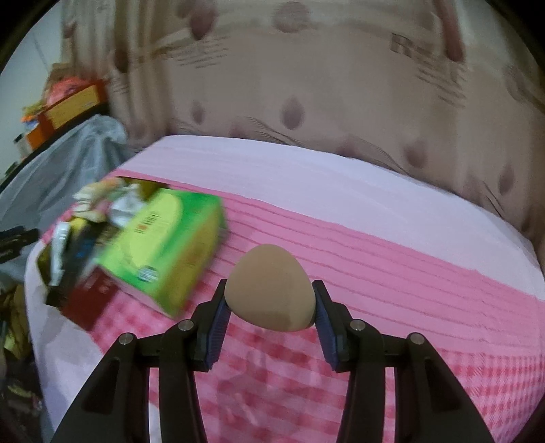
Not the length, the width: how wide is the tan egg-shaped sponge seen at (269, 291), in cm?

Somewhere near 4.2 centimetres.

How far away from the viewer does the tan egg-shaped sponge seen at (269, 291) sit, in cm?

About 9.0 centimetres.

